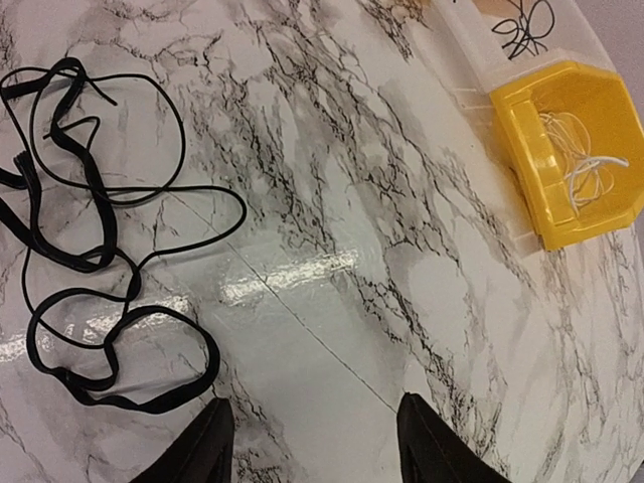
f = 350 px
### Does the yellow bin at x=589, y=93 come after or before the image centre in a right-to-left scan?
before

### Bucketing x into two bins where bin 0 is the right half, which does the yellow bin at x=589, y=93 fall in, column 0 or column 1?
column 0

